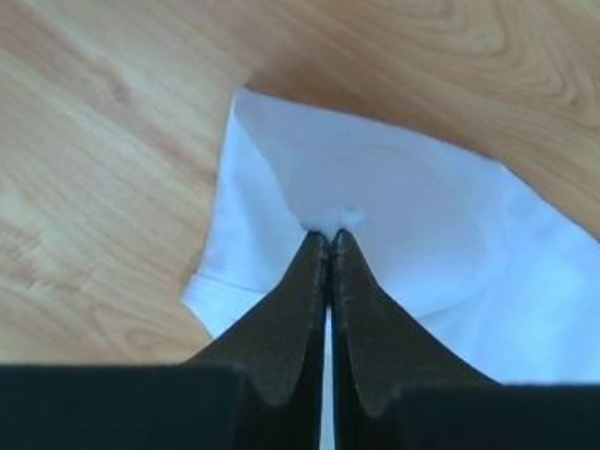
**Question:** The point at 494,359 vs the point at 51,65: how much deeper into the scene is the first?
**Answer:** 51 mm

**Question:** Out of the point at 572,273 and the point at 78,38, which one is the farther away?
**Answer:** The point at 572,273

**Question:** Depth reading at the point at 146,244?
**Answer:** 309 mm

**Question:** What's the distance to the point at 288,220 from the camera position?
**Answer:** 301 mm

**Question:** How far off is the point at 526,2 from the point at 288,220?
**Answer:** 149 mm

